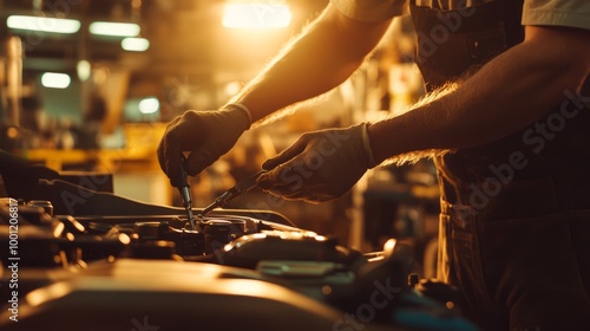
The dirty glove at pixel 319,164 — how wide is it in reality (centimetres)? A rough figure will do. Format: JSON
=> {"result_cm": 10}
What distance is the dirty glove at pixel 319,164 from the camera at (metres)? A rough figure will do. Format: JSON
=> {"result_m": 1.81}
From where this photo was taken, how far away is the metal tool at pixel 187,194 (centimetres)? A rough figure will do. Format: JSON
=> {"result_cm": 189}
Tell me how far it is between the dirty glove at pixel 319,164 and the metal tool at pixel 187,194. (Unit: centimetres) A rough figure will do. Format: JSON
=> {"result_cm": 22}
